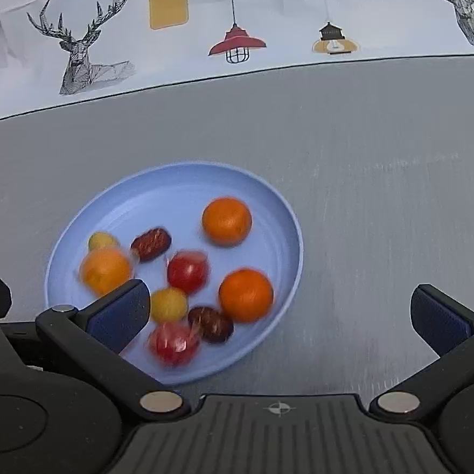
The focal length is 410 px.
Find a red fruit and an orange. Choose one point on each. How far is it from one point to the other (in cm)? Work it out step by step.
Red fruit: at (190, 266), depth ≈ 27.4 cm
Orange: at (246, 290), depth ≈ 25.5 cm
Gap in the image plane ≈ 4.3 cm
Depth gap = 27.4 - 25.5 = 1.9 cm
Total distance = √(gap in the image plane² + depth gap²) = √(4.3² + 1.9²) = 4.7 cm
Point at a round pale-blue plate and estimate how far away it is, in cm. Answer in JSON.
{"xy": [169, 195], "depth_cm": 35.0}
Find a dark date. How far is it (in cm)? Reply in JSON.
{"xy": [214, 327], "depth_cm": 24.7}
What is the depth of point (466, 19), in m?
0.558
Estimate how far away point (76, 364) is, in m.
0.067
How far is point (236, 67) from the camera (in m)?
0.525
